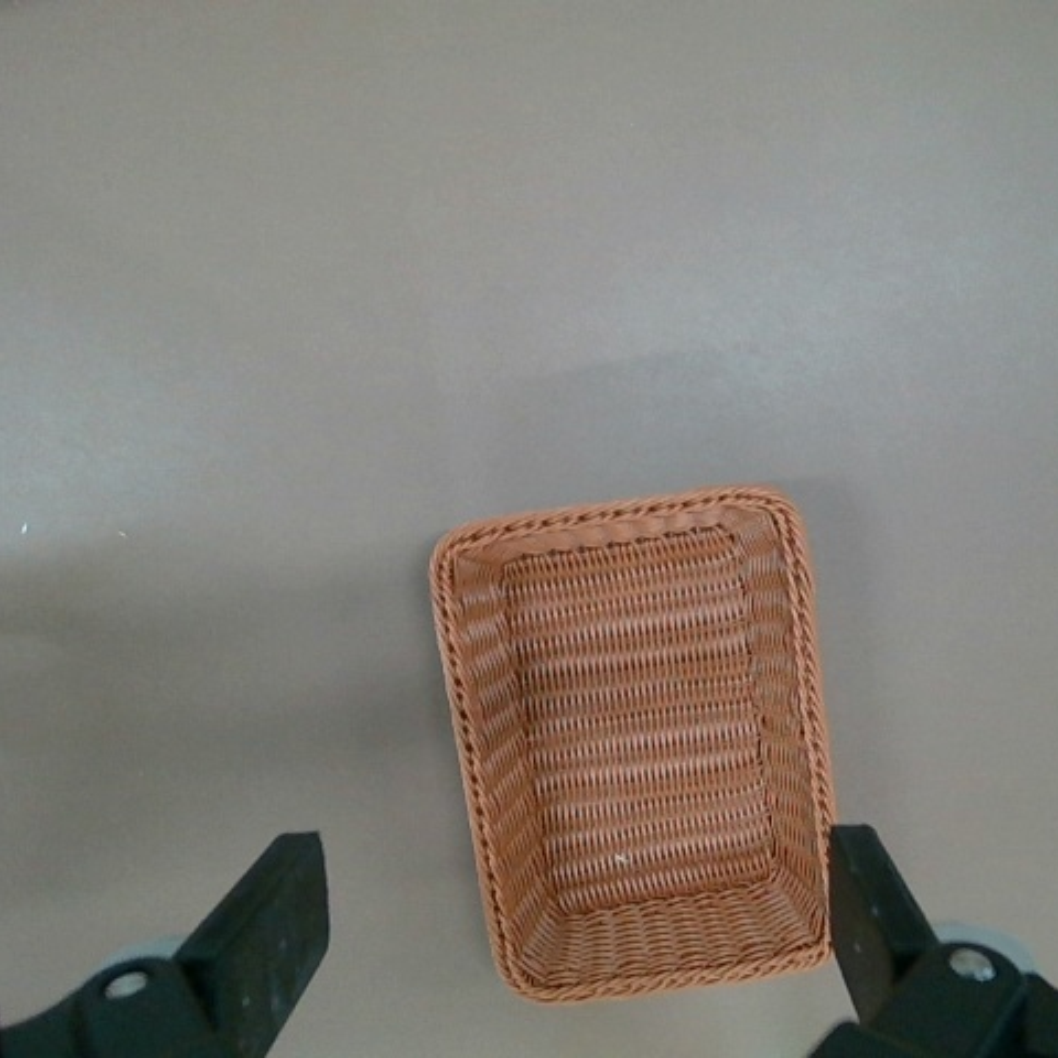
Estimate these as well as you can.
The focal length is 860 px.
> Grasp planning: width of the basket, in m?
About 0.237 m, judging by the image.
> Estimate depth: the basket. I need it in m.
The camera is 0.606 m from the basket.
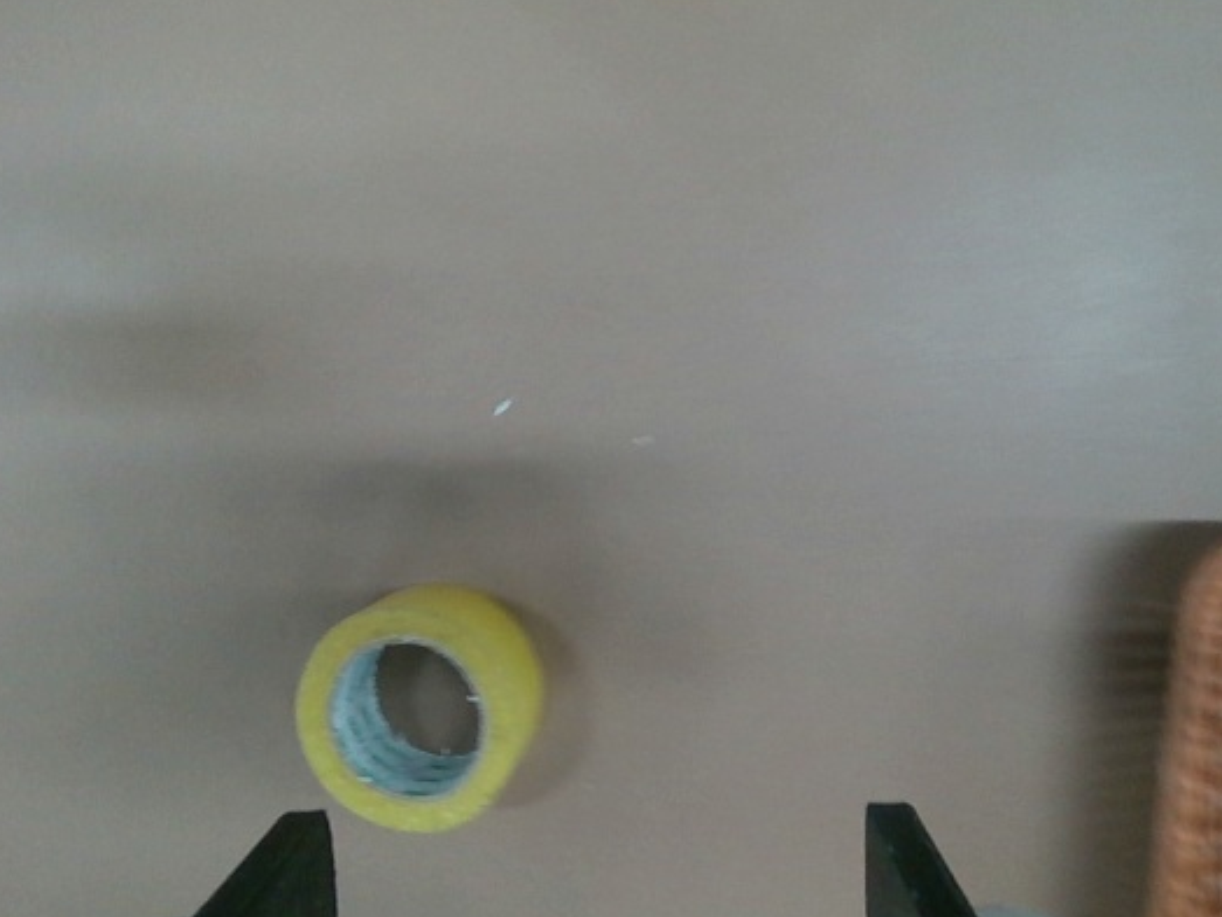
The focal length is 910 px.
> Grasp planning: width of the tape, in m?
About 0.107 m, judging by the image.
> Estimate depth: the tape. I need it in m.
The camera is 0.420 m from the tape.
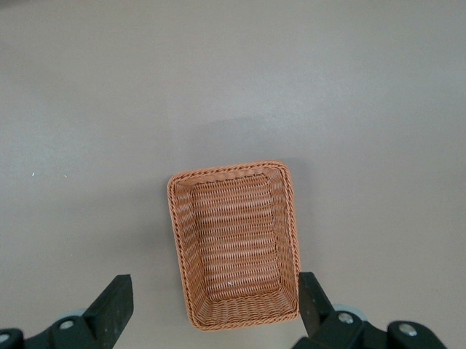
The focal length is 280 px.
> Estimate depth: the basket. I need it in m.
The camera is 0.607 m from the basket.
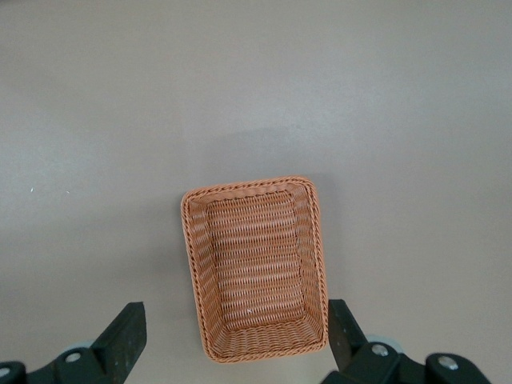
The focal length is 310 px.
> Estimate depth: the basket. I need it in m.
The camera is 0.609 m from the basket.
